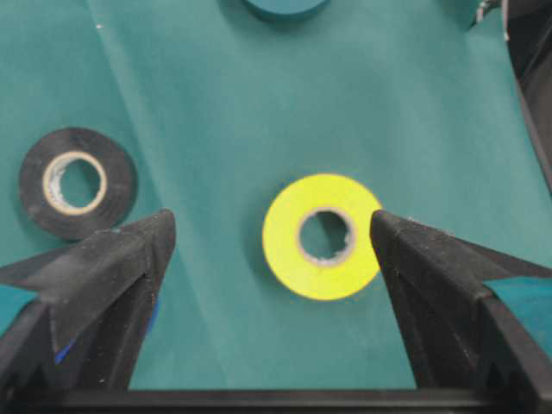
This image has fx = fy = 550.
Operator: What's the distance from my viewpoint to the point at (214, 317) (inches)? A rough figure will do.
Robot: 14 inches
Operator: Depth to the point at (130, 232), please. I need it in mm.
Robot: 137 millimeters
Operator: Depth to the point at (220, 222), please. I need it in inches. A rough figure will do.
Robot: 14 inches
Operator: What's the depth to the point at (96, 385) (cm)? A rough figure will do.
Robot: 12 centimeters
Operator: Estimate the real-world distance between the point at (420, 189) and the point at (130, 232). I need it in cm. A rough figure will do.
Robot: 25 centimeters
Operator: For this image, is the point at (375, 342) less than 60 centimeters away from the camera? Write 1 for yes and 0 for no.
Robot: 1
